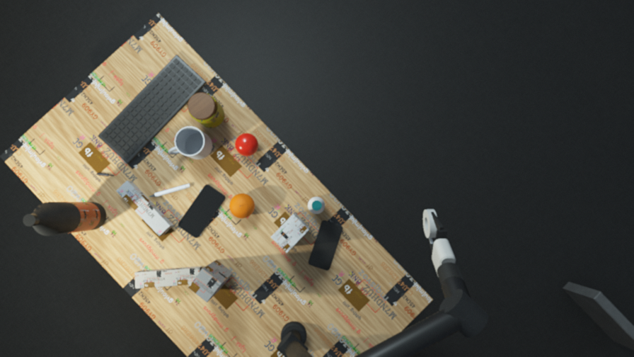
From where this photo was taken, how far away is point column 511, row 19?
(A) 13.9 feet
(B) 26.4 feet
(C) 7.3 feet

(C) 7.3 feet

Checking: how far is the keyboard at column 151, row 109 from the box at column 290, row 232?
(A) 2.0 feet
(B) 1.0 feet
(C) 1.4 feet
(D) 2.8 feet

(A) 2.0 feet

How far from the jar at column 206, row 110 is point column 344, row 346?
(A) 1.6 feet
(B) 4.9 feet
(C) 2.8 feet
(D) 0.9 feet

(C) 2.8 feet

